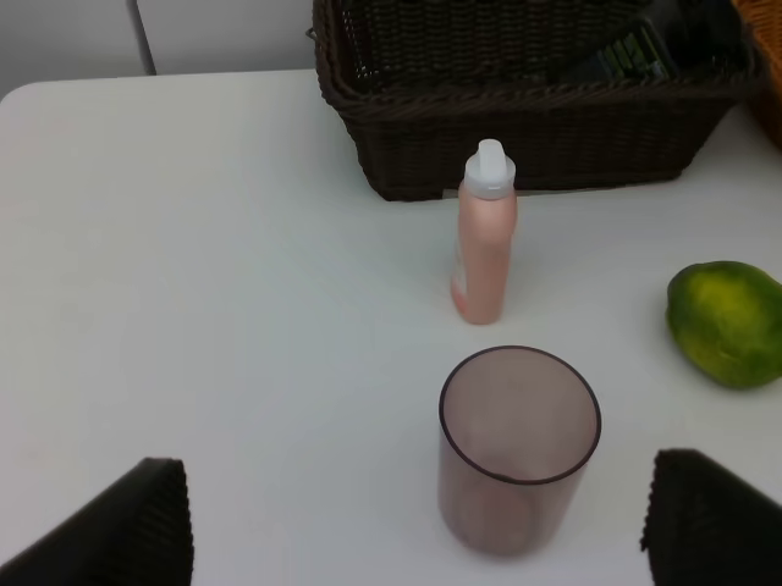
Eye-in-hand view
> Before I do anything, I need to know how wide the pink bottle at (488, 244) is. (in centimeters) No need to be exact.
3
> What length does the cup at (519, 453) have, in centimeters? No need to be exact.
10
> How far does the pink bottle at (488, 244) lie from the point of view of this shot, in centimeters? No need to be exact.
42
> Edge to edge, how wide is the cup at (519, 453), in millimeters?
62
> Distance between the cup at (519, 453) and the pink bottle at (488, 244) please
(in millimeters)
116
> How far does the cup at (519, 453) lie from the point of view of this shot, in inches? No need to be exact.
15
